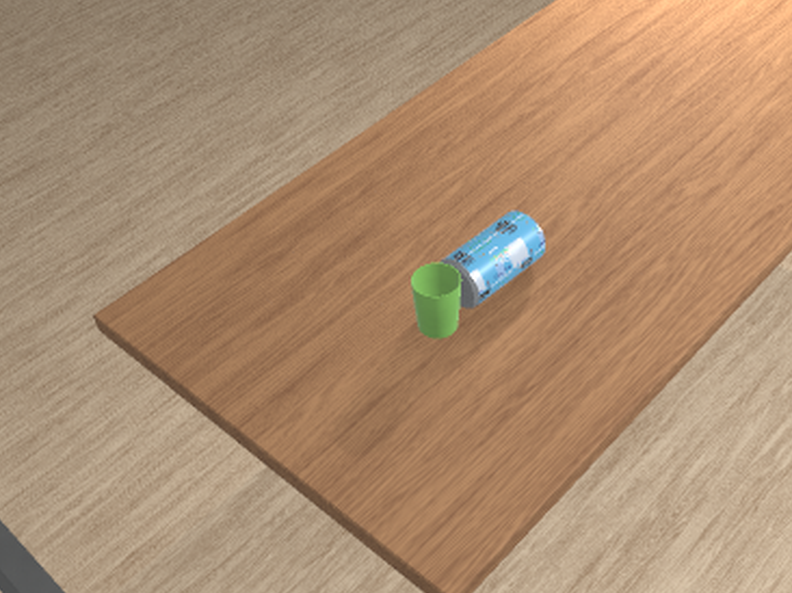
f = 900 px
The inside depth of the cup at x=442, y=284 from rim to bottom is 66 millimeters.
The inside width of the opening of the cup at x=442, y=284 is 53 millimeters.
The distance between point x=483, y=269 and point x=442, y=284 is 49 millimeters.
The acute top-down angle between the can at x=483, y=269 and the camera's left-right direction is 44°.
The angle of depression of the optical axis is 44°.
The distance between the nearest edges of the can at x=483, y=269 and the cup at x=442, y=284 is 8 millimeters.
